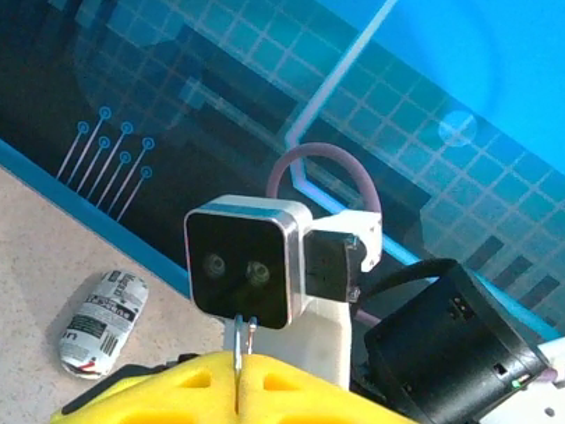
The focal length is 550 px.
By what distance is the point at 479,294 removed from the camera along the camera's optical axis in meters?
0.240

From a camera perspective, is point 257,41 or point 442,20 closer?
point 442,20

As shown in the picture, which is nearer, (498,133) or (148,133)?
(498,133)

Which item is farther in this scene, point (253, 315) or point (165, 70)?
point (165, 70)

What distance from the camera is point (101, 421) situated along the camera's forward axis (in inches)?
2.65

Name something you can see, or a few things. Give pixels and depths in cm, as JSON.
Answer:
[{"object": "small roll", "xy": [101, 322], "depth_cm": 56.3}]

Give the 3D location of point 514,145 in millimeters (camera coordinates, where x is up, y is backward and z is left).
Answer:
(78, -653, -267)

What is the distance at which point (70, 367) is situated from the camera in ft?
1.733

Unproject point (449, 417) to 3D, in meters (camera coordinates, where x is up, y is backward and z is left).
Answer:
(-0.087, -0.241, -0.070)

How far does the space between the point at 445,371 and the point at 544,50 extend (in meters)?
0.490

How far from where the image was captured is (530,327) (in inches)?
29.26

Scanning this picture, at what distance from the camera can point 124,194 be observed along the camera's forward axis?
0.767 m

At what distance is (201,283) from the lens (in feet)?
0.640

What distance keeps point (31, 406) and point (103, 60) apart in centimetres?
43.3

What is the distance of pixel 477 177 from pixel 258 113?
0.908 ft

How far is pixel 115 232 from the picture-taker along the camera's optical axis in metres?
0.772

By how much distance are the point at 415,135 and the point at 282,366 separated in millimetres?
613

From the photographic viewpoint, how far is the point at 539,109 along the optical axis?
2.076ft
